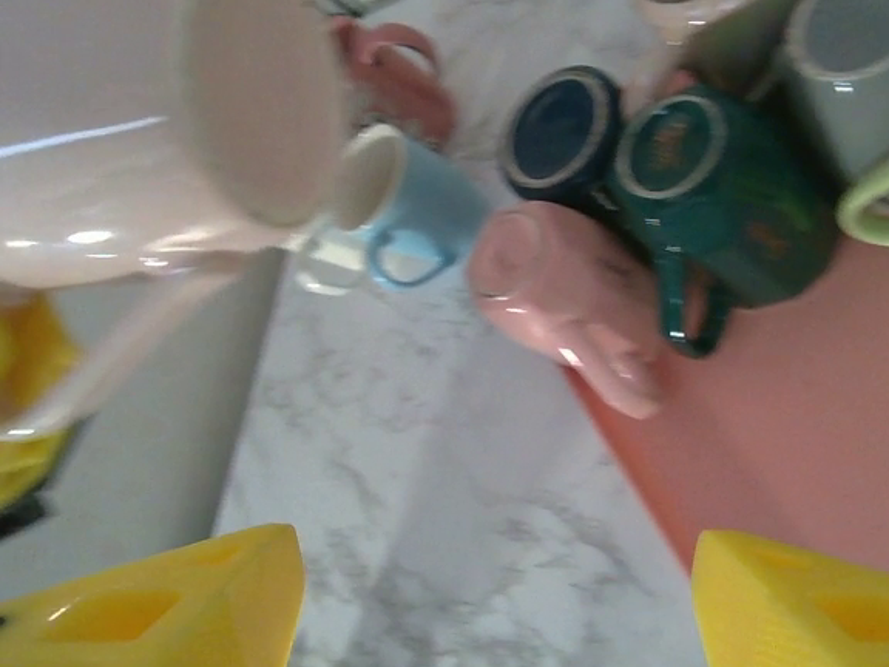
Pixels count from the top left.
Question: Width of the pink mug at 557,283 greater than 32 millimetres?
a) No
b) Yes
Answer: b

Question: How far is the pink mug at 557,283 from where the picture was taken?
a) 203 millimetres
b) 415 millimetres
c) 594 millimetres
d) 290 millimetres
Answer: d

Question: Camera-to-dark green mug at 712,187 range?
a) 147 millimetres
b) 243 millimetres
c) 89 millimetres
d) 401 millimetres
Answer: b

